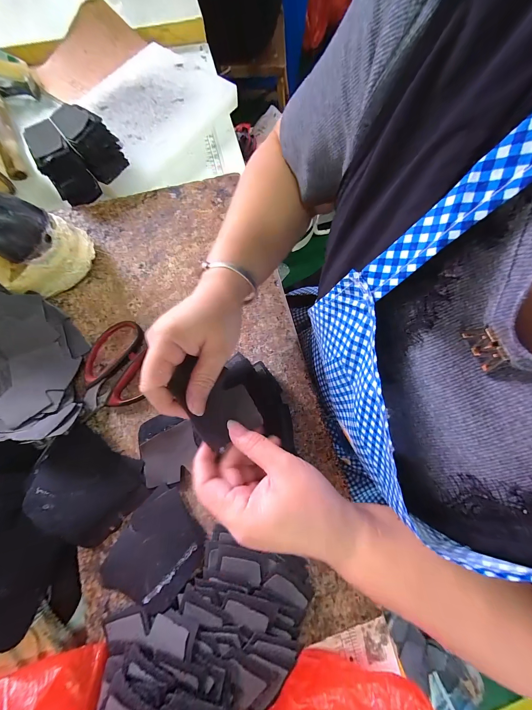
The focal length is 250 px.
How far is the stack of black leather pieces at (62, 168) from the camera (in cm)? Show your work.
Edge pixels: (29, 126), (91, 203)
Physical size ≈ 14.2 cm
Size in the image = √((91 − 29)² + (203 − 126)²) = 99 px
Distance from the camera = focal length × physical size ÷ size in the image = 250 × 14.2 ÷ 99 = 35.9 cm
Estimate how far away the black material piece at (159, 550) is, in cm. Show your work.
Edge pixels: (181, 495), (103, 586)
Physical size ≈ 12.3 cm
Size in the image = √((181 − 103)² + (586 − 495)²) = 120 px
Distance from the camera = focal length × physical size ÷ size in the image = 250 × 12.3 ÷ 120 = 25.6 cm
